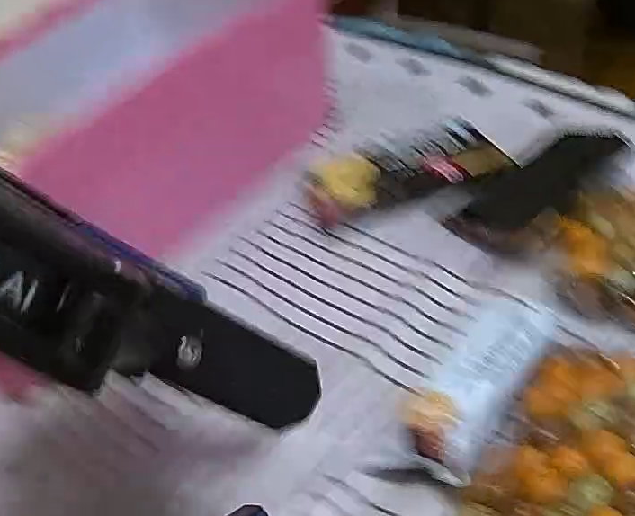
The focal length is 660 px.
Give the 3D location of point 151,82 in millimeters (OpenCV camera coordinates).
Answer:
(-86, -90, 326)

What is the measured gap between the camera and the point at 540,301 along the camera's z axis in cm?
31.6

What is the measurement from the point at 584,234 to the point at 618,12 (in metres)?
1.336

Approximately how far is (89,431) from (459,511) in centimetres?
18.3

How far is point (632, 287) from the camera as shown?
286 millimetres

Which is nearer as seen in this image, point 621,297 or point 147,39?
point 621,297

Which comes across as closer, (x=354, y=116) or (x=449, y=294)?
(x=449, y=294)

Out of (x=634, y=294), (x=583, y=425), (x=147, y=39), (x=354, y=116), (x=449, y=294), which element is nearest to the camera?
(x=583, y=425)

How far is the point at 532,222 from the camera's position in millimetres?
328

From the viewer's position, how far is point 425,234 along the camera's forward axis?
365 millimetres

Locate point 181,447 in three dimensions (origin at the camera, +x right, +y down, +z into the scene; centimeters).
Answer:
(-6.3, 8.2, 28.8)

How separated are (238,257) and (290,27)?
5.60 inches

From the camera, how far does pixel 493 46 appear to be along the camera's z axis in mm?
1320

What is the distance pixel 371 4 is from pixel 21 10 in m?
0.794

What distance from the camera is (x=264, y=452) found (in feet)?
0.913

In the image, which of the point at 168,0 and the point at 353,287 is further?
the point at 168,0

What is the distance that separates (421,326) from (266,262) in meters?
0.099

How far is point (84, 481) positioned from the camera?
28.4cm

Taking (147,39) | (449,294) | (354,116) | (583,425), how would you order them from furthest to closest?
(147,39), (354,116), (449,294), (583,425)

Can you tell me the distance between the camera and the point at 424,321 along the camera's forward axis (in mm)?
320

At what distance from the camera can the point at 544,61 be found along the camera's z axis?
1356 mm

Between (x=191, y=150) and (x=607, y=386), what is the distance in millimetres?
247

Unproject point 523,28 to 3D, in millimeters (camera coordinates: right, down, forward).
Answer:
(459, -559, 1473)
